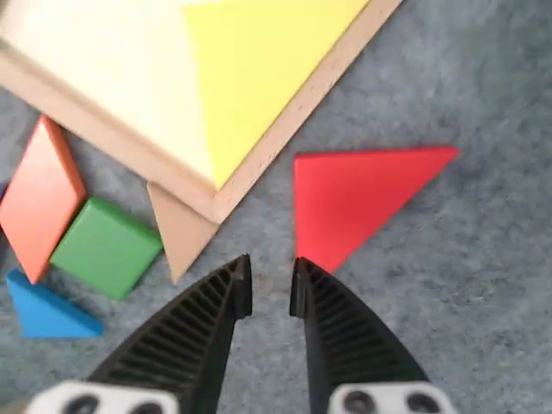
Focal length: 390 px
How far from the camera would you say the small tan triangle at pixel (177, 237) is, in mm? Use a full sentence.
In this image, the depth of the small tan triangle at pixel (177, 237) is roughly 168 millimetres.
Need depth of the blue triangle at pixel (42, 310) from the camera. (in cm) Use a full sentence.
The blue triangle at pixel (42, 310) lies at roughly 17.7 centimetres from the camera.
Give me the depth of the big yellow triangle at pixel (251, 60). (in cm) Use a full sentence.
In this image, the depth of the big yellow triangle at pixel (251, 60) is roughly 14.7 centimetres.
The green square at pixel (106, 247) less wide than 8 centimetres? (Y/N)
Y.
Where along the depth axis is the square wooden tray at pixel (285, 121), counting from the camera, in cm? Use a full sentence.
From the viewpoint of this photo, the square wooden tray at pixel (285, 121) is 15.3 centimetres away.
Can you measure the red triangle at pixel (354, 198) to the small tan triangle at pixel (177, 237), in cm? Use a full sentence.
The vector from the red triangle at pixel (354, 198) to the small tan triangle at pixel (177, 237) has a length of 7.8 centimetres.
